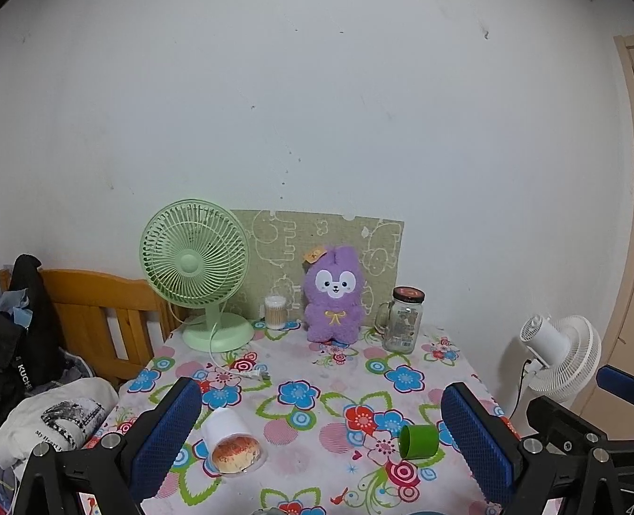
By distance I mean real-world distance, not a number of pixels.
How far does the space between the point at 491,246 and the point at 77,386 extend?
1205 mm

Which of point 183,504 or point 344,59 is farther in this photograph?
point 344,59

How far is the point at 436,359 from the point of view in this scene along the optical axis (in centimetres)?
59.5

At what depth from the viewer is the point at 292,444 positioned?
352mm

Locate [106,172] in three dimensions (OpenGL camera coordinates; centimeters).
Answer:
(-59.2, 26.5, -63.8)

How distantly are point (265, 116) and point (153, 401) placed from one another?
650 millimetres

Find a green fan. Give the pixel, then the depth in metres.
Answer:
(198, 270), 0.491 metres

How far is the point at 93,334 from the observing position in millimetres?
721

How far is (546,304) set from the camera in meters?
0.753

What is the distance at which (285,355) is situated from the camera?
0.591m

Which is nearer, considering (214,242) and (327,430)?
(327,430)

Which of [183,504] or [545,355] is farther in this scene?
[545,355]

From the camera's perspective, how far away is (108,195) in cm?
65.4

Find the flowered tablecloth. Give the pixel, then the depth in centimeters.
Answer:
(341, 383), 50.6 centimeters

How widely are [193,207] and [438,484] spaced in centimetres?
58.5

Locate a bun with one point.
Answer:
(233, 444)

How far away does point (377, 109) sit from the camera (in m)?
0.632

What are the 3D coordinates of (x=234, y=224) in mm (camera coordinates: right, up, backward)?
(-147, 62, -506)

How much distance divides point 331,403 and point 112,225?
29.11 inches

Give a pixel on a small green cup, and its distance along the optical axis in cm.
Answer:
(418, 442), 31.2 cm

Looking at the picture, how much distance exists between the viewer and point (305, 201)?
68.4 centimetres
